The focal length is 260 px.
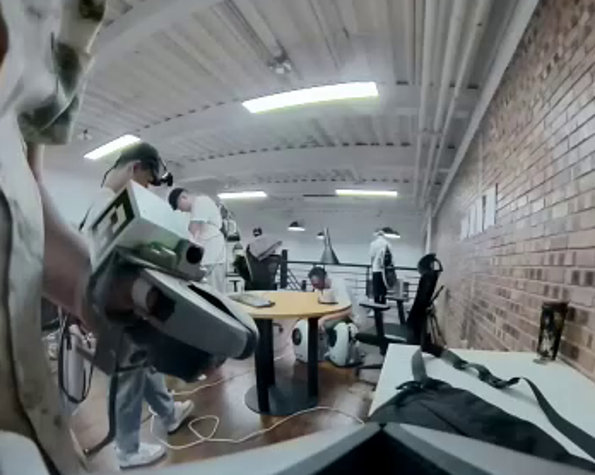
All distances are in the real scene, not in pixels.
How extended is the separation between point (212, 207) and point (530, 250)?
8.529ft

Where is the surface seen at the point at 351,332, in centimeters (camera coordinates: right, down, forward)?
(48.1, 89.1, 229.7)

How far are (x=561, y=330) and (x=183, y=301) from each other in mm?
934

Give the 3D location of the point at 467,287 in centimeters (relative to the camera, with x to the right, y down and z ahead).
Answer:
(149.1, 40.2, 192.4)

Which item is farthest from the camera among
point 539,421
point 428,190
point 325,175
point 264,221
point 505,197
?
point 264,221

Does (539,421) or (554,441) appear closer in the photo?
(554,441)

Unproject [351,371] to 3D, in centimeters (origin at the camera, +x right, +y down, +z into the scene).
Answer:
(44.7, 122.9, 213.4)

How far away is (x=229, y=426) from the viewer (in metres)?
1.417

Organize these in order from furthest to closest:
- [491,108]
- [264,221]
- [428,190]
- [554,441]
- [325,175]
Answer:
[264,221] > [325,175] > [428,190] > [491,108] > [554,441]

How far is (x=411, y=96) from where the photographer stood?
2.570m

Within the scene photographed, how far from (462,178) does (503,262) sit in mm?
1835

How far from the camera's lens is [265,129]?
4199mm

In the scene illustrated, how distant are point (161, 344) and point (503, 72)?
2143mm

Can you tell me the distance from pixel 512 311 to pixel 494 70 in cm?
175.2

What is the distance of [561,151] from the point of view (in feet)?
2.071

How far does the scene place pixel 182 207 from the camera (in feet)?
8.970

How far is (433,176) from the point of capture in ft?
12.619

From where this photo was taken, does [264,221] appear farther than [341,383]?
Yes

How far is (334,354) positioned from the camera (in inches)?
89.20

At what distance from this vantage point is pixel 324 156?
15.109 ft

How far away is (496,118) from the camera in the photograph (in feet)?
4.685

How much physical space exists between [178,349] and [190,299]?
48 millimetres

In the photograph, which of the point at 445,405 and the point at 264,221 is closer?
the point at 445,405
